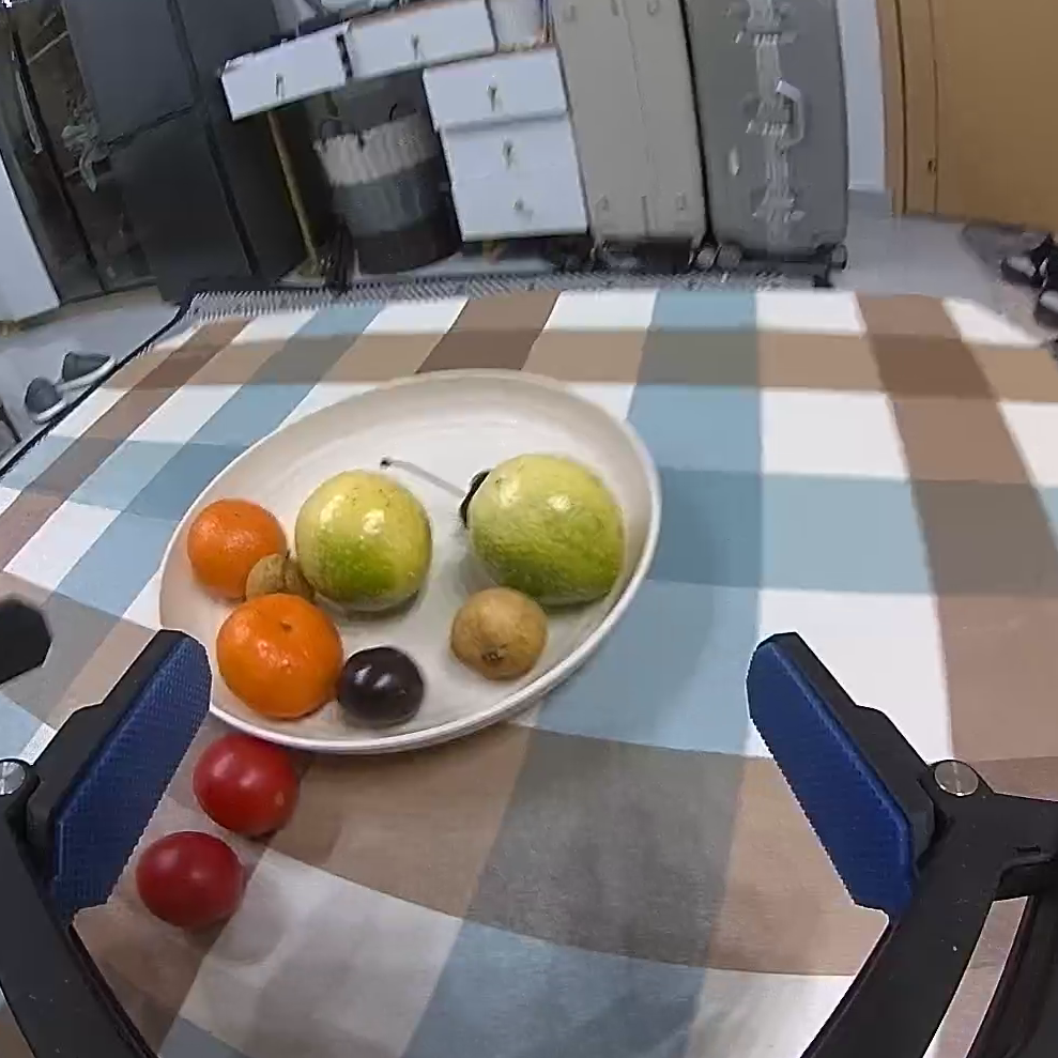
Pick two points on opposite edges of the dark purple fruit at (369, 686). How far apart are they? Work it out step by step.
True size ≈ 2.6 cm
Endpoints: (337, 686), (423, 686)
Size in the image = 423 − 337 = 86 px
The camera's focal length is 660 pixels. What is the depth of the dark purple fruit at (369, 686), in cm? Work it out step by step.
Depth = focal length × true size / size in the image = 660 × 2.6 / 86 = 20.0 cm
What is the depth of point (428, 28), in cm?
135.8
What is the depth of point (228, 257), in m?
2.001
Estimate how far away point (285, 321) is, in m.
0.506
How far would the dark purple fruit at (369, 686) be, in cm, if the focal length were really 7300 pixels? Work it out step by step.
Depth = focal length × true size / size in the image = 7300 × 2.6 / 86 = 220.7 cm
